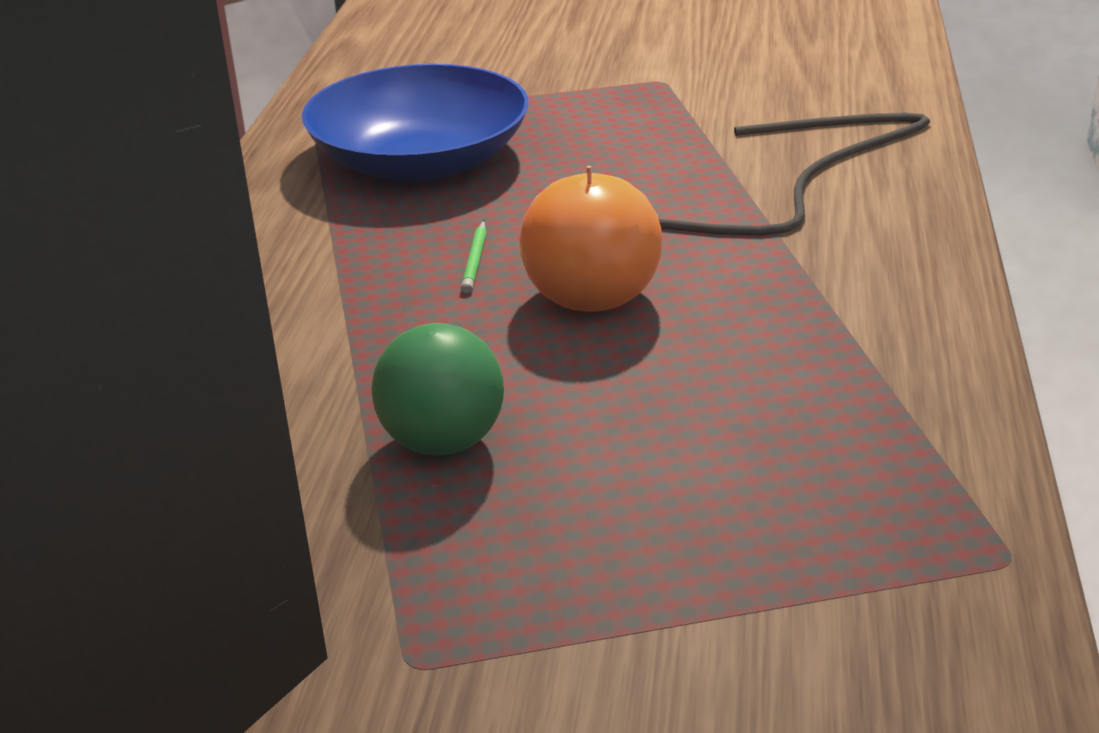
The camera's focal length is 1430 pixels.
deeper of the spot at (910,521) and the spot at (219,76): The spot at (910,521)
the pen seen at (474,259) distance from viewpoint: 34.9in
range to the bowl seen at (415,119): 41.9in
more distant: the ball seen at (437,389) or the spot at (303,349): The spot at (303,349)
the spot at (27,477) camera depth: 13.8in
